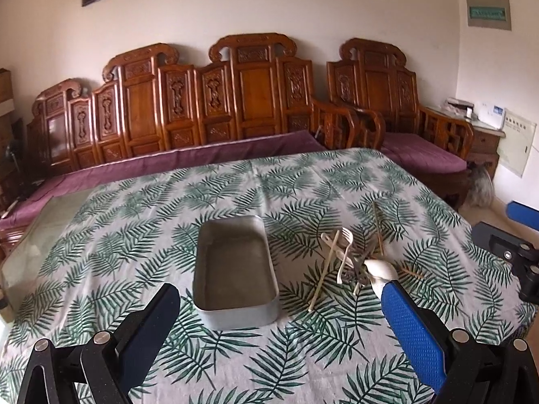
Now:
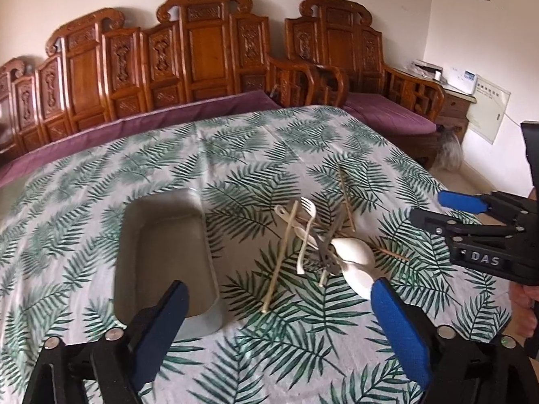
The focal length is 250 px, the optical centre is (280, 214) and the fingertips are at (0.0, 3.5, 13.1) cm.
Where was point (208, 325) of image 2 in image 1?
[266, 318]
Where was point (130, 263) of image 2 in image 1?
[202, 271]
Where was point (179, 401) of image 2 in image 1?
[235, 374]
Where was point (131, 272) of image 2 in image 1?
[202, 278]
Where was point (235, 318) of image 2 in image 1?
[287, 314]
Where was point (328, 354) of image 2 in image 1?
[356, 345]
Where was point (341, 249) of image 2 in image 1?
[371, 268]
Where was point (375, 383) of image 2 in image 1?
[391, 370]
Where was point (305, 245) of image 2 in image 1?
[344, 264]
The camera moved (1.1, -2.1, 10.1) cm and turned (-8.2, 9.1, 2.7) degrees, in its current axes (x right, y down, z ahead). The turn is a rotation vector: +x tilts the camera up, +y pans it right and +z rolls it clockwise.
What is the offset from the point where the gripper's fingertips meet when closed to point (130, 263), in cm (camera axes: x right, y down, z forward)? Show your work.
In image 1: (202, 271)
Lens distortion: too large to triangulate
Estimated depth ≈ 28.9 cm
Right of the camera ≈ -20.3 cm
Down from the camera ≈ 6.6 cm
From the fingertips = (right, down, depth) - fingertips = (-20.3, 6.6, 28.9) - (0.0, 3.5, 13.1) = (-20.3, 3.1, 15.8) cm
Between the fingers? no
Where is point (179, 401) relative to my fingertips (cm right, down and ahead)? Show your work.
In image 1: (235, 374)
Lens distortion: too large to triangulate
Estimated depth ≈ 18.6 cm
Right of the camera ≈ -10.4 cm
Down from the camera ≈ 19.2 cm
From the fingertips = (right, down, depth) - fingertips = (-10.4, 19.2, 18.6) - (0.0, 3.5, 13.1) = (-10.4, 15.7, 5.5) cm
Between the fingers? no
